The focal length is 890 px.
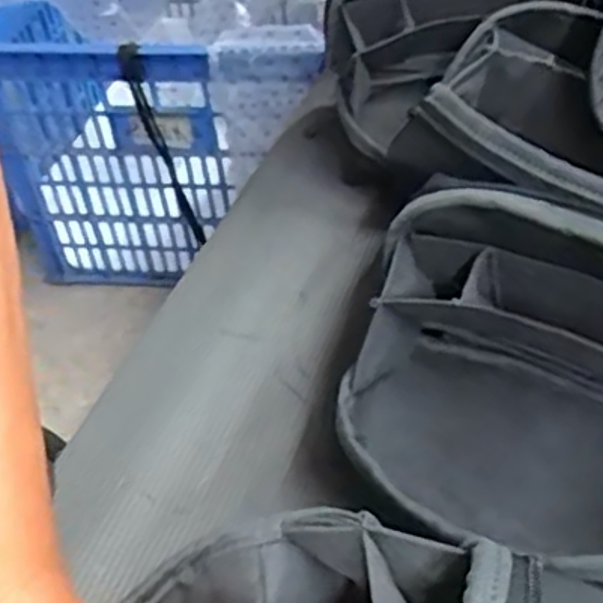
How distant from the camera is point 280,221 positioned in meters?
0.576

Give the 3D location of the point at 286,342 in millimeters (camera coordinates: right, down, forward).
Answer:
(-8, 22, 474)

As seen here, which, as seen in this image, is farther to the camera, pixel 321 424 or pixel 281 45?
pixel 281 45

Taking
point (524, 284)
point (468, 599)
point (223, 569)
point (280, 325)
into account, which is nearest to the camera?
point (468, 599)

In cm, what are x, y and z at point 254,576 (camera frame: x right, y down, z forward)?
(-1.5, 8.8, 28.4)

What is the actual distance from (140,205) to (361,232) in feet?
4.422

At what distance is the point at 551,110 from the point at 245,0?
2079 millimetres

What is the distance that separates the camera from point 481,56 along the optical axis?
45.3 centimetres

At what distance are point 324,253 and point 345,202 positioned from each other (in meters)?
0.056

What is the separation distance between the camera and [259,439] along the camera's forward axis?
43.3cm

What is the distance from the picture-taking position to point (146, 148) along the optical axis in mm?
1751

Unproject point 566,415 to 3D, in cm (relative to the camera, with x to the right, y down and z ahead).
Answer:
(11.5, 4.9, 37.8)

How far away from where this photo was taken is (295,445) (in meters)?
0.428

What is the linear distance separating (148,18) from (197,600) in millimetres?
2661

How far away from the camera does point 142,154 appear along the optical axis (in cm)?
176.0

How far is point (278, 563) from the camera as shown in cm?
28.7

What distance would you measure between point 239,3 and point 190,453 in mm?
2126

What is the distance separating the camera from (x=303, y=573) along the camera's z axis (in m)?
0.290

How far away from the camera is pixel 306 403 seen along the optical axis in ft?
1.461

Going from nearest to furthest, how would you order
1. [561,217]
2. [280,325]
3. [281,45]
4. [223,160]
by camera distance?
[561,217] < [280,325] < [281,45] < [223,160]

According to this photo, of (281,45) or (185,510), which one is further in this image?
(281,45)

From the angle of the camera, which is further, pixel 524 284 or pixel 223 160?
pixel 223 160

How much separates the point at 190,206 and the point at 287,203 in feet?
4.069
